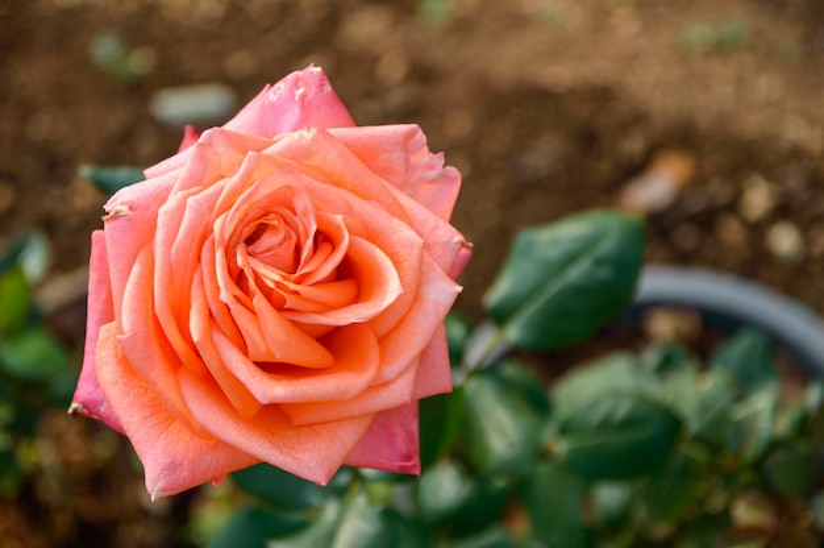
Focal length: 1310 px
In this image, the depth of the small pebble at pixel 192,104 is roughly 703 millimetres.
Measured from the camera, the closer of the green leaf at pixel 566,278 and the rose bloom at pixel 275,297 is the rose bloom.
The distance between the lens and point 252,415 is 285 millimetres.
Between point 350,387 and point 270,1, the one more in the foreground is point 350,387.
